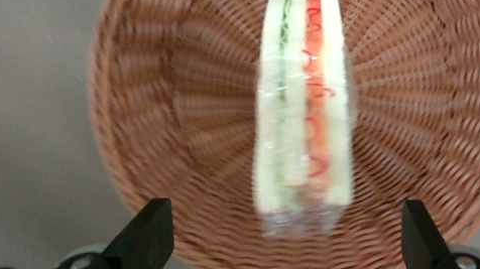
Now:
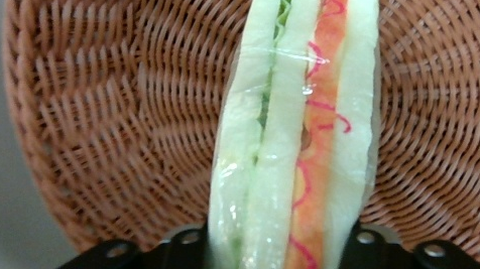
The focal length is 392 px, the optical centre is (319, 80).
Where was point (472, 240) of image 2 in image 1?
[427, 181]
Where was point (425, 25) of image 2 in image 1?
[367, 37]
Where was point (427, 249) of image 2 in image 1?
on the gripper
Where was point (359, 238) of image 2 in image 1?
on the gripper
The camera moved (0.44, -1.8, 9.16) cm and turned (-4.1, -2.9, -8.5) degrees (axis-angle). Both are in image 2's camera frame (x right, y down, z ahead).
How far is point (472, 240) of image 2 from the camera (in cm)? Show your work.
Same point in image 1: (427, 181)
Lens distortion: small
Without the rotation = (427, 181) rotated by (4.1, 2.9, 8.5) degrees = (432, 169)
Parallax in y = 169 - 240 = -71 px
Pixels from centre = 169 - 80 = 89 px
Depth = (focal length × move down - pixels from centre × move ahead) / parallax = (392 × (-1.8) - 89 × 9.16) / (-71) = (-705.6 - 815.24) / (-71) = -1520.84 / (-71) = 21.4 cm
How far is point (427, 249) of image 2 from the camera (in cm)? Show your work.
Same point in image 1: it moves with the camera, so can't triangulate
Estimated depth ≈ 10.9 cm
